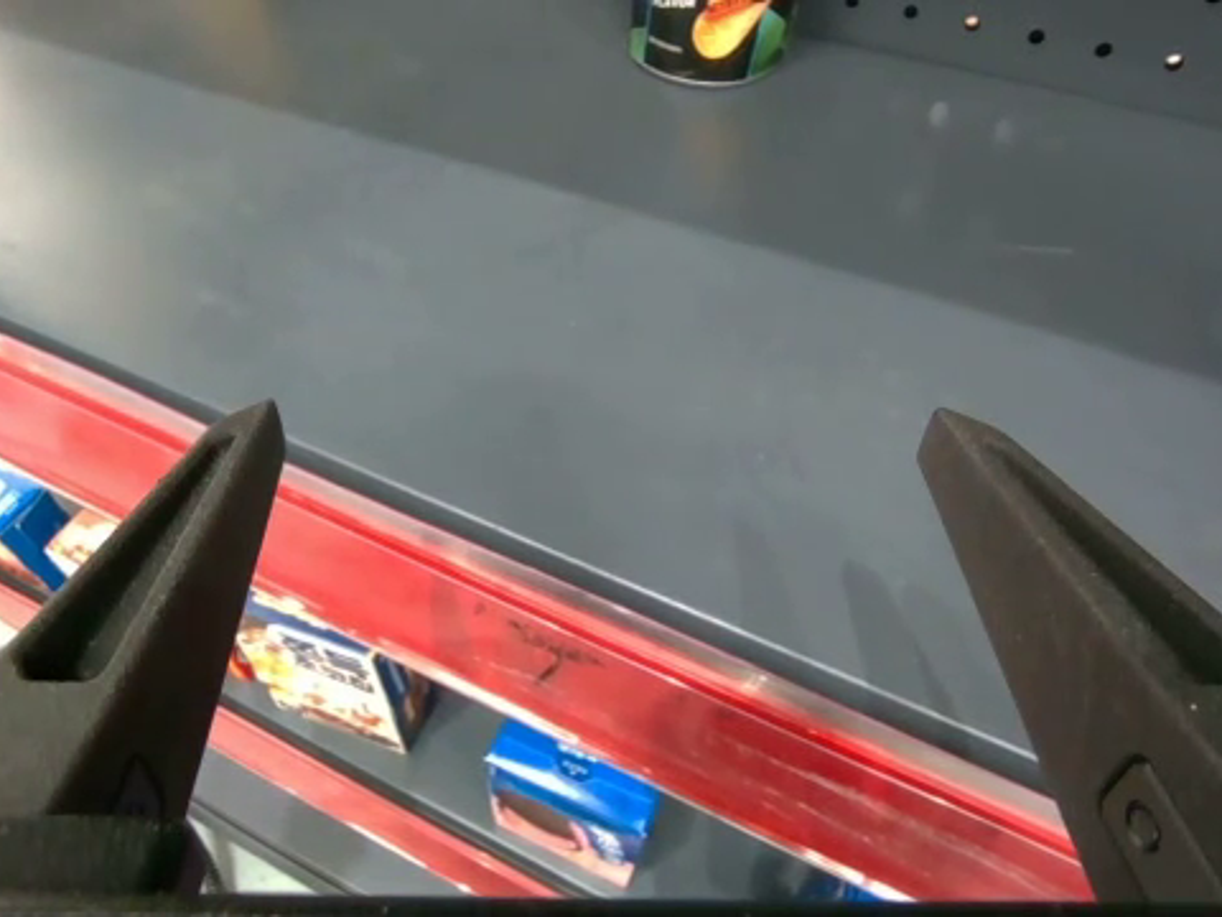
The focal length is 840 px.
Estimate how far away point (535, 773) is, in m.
0.384
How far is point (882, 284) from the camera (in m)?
0.235
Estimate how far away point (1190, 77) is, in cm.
28.8
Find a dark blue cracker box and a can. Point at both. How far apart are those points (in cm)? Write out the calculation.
Dark blue cracker box: pixel (571, 803), depth ≈ 38.0 cm
Can: pixel (709, 42), depth ≈ 29.5 cm
Difference in the image plane ≈ 31.0 cm
Depth difference = 38.0 − 29.5 = 8.5 cm
Straight-line distance = √(difference in the image plane² + depth difference²) = √(31.0² + 8.5²) = 32.1 cm
